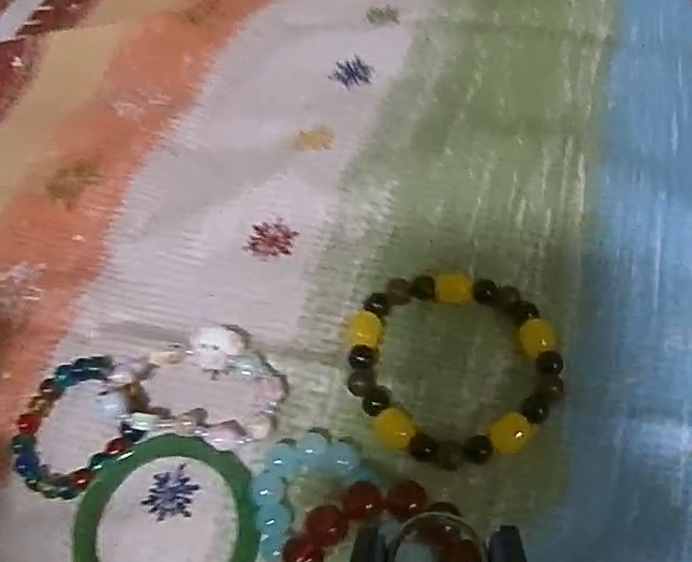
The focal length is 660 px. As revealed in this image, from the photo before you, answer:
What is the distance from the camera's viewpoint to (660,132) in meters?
0.284

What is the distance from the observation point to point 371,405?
231mm

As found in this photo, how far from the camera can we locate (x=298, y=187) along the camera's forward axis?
307mm

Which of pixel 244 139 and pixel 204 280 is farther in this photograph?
pixel 244 139

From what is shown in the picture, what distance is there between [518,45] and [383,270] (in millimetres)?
165

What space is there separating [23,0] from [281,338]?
51.7 cm

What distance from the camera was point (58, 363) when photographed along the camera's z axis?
0.280 metres

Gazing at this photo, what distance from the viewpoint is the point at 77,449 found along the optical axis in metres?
0.251

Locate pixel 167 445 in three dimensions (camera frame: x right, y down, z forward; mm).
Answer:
(-70, 61, 244)

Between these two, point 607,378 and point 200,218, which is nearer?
point 607,378

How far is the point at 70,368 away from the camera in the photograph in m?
0.277

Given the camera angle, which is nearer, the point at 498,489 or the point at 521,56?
the point at 498,489

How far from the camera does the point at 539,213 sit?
0.270 metres

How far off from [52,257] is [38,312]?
33mm

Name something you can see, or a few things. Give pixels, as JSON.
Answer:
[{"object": "yellow-and-dark bracelet", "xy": [374, 331]}, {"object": "green bangle", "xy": [96, 558]}, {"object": "pastel charm bracelet", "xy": [229, 350]}, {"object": "red bead bracelet", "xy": [323, 548]}, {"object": "thin silver ring", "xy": [412, 538]}, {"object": "pale blue bead bracelet", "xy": [304, 468]}]

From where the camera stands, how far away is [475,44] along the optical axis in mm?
346

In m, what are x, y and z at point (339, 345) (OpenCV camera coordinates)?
(-0.003, 0.025, 0.253)

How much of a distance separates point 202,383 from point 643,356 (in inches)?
6.69
